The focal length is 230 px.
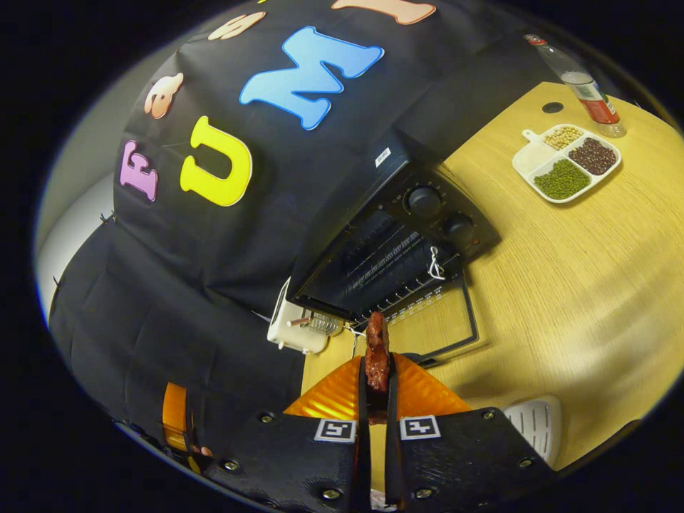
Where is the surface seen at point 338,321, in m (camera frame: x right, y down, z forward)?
(-0.011, 0.184, 0.553)

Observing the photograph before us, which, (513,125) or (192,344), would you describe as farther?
(192,344)

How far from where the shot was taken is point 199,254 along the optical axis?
916 millimetres

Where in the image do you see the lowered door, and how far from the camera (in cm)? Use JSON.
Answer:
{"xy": [439, 321], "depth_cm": 26.5}

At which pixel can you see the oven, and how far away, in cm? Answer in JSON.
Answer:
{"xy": [406, 213], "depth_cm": 24.7}

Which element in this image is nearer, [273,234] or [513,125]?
[513,125]

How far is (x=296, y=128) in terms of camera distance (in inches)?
20.70

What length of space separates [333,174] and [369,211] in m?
0.423

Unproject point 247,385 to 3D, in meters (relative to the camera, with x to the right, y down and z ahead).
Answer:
(-0.539, 0.772, 0.976)

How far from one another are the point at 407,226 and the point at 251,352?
4.164 feet

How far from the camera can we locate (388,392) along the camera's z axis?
0.089m

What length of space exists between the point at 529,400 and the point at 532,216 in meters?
0.251

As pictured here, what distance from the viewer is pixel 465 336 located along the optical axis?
0.215 m

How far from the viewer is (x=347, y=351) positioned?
0.481m

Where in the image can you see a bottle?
[584, 79]

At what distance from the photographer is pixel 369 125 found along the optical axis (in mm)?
484

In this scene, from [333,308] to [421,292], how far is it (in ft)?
0.543

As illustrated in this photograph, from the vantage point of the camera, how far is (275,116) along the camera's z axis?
1.643 feet

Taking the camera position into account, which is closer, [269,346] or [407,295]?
[407,295]

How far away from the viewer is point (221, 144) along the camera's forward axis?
0.568 m
